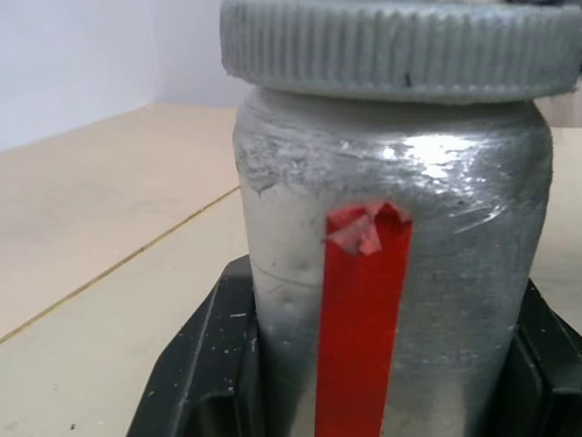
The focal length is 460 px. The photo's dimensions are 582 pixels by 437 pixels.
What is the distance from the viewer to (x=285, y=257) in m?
0.06

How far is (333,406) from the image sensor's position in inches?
2.41

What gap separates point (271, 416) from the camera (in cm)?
7.2

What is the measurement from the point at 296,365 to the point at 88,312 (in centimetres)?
24.7

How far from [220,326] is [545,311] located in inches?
1.93

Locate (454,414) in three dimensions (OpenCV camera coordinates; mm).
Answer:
(23, 28, 63)

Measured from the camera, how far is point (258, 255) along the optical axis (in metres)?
0.06

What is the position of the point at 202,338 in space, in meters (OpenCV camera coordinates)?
(-0.013, 0.017, 0.066)

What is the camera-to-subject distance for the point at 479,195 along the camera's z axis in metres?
0.05

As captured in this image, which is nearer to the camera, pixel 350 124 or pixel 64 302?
pixel 350 124

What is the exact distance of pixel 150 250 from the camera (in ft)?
1.12

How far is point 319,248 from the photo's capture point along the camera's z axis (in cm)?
5.7

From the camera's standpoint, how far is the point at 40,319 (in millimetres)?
274

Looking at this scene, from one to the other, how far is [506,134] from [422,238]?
1.6 cm

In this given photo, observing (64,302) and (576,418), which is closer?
(576,418)

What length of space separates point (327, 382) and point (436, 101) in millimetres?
38

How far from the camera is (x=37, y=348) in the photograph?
0.25 m

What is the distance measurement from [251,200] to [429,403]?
3.7 cm

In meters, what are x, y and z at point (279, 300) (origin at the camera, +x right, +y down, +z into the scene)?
(-0.001, 0.011, 0.063)

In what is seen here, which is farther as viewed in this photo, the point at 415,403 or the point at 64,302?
the point at 64,302
